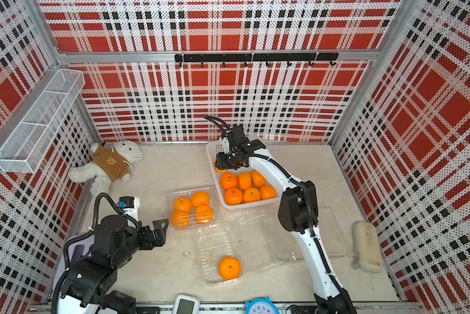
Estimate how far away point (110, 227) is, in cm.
52.1
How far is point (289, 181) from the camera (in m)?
0.668
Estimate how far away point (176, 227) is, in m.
0.900
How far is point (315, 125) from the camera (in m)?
1.207
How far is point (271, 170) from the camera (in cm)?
70.5
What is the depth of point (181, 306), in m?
0.734
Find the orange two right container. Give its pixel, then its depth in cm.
(233, 196), 97.5 cm
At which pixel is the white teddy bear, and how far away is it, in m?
(108, 164), 1.052 m
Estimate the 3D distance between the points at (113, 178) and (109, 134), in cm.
28.6
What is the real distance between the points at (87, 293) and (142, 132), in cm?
88.3
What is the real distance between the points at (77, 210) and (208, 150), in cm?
61.8
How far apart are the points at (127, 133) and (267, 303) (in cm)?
96.6
